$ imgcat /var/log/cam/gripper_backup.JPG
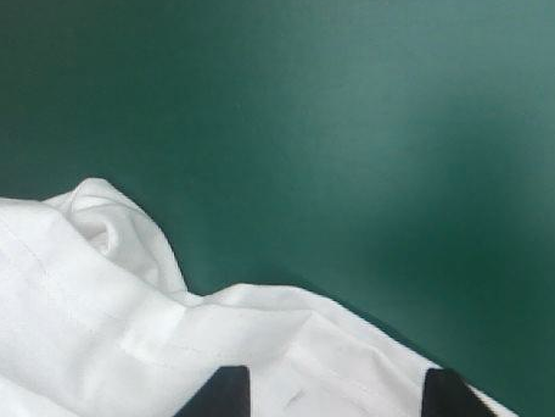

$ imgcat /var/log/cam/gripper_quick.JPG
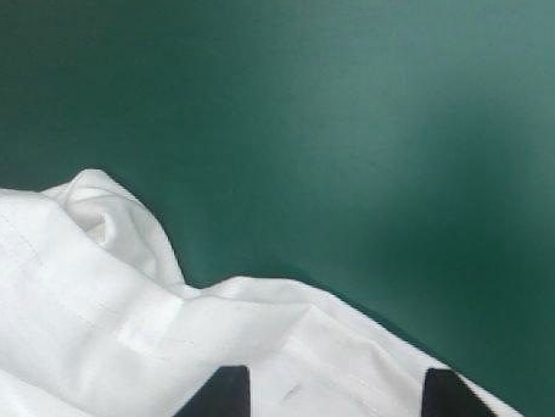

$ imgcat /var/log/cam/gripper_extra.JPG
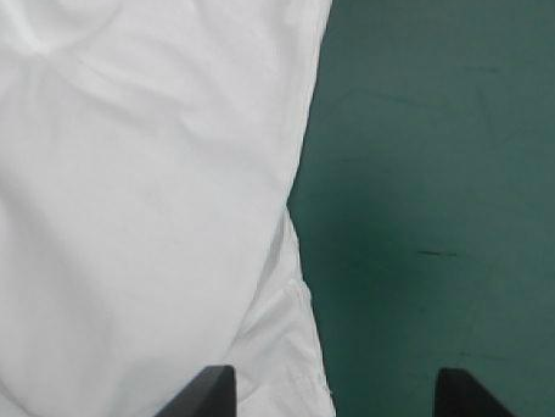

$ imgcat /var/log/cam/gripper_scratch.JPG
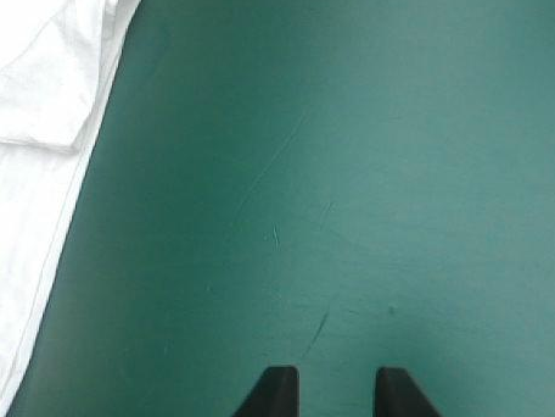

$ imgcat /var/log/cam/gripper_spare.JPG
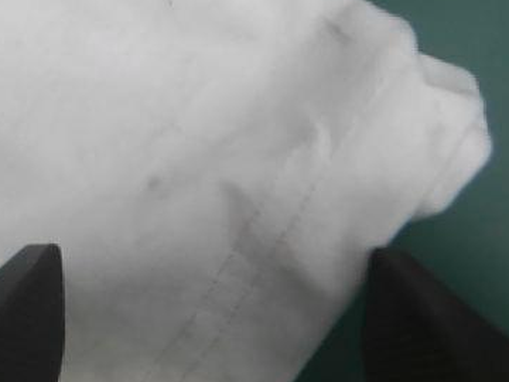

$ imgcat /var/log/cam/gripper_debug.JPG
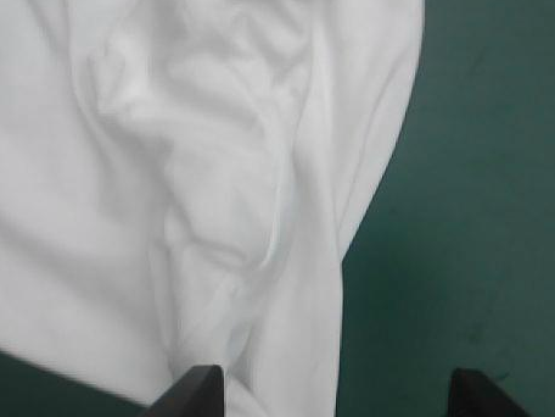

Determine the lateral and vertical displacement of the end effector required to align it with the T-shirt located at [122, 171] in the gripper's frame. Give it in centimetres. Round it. 10 centimeters left and 1 centimeter up
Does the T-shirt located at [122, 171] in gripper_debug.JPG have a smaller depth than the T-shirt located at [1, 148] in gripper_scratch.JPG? yes
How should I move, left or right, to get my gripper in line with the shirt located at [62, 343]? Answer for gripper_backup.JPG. left
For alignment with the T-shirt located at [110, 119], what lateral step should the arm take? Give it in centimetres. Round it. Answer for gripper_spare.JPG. 2 centimeters left
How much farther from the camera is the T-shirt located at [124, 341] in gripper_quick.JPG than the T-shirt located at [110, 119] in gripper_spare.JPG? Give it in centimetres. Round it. 6 centimeters
